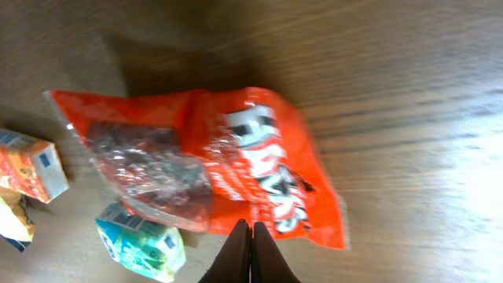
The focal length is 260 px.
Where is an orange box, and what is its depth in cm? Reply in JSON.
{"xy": [32, 174], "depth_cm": 21.3}
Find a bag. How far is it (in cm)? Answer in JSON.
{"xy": [205, 153], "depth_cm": 12.2}
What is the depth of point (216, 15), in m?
0.122
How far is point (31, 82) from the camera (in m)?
0.195
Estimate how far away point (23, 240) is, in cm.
30.0
